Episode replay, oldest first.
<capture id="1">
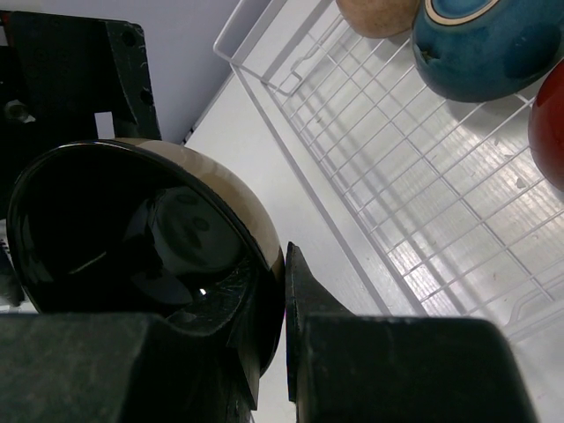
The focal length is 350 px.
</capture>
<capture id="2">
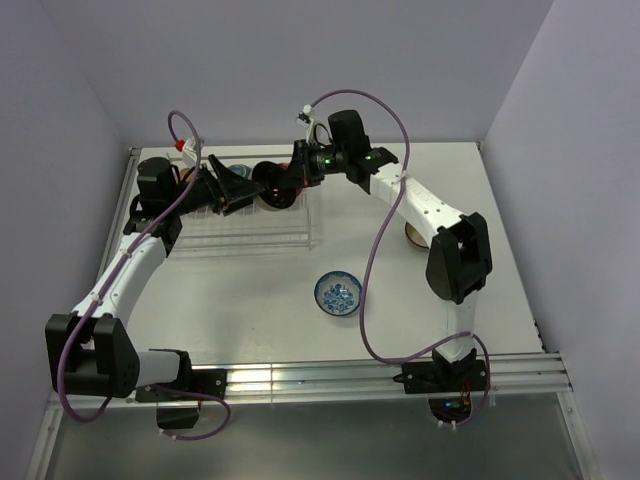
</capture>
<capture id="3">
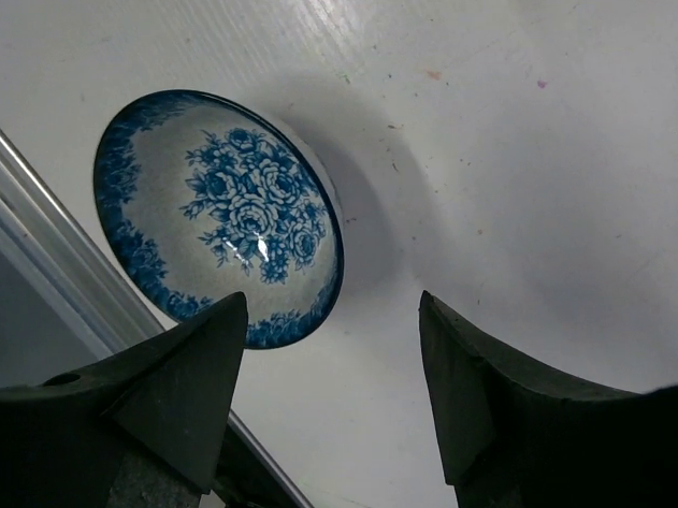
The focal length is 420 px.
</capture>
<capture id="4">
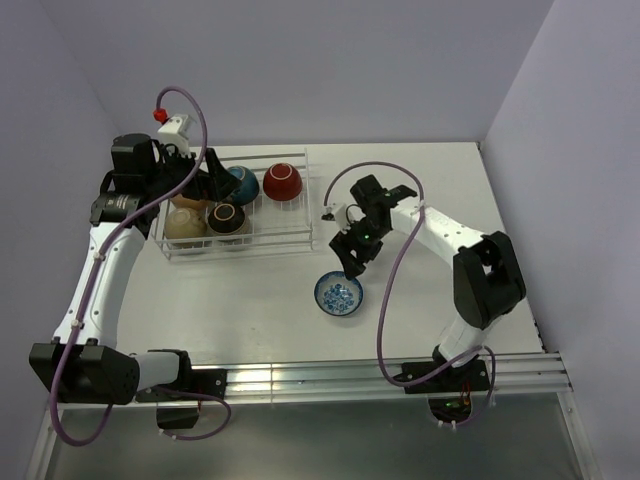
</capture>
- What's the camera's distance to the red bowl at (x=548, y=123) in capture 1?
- about 21.7 cm
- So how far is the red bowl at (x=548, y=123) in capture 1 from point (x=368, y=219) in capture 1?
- about 20.2 cm
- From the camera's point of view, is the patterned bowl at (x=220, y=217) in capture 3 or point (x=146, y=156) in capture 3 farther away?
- the patterned bowl at (x=220, y=217) in capture 3
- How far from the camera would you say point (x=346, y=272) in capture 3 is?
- about 23.3 cm
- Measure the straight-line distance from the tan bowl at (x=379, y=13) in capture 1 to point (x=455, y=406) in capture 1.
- about 37.0 cm
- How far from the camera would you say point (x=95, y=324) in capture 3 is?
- about 33.6 cm
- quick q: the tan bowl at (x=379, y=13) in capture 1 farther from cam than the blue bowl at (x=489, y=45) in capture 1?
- yes
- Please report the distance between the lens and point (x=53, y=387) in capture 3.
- about 6.8 cm
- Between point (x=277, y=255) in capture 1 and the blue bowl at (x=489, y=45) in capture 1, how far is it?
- about 22.6 cm
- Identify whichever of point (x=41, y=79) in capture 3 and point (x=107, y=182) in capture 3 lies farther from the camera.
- point (x=41, y=79) in capture 3
